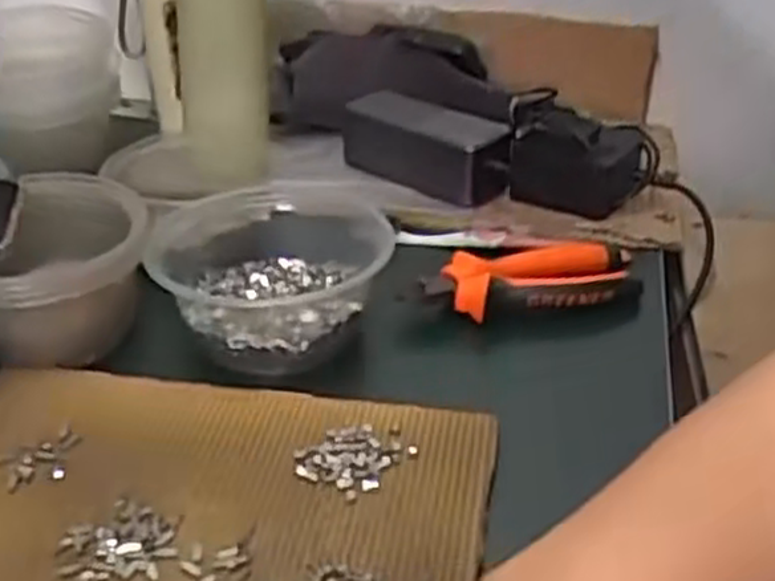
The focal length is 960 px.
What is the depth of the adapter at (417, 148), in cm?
72.8
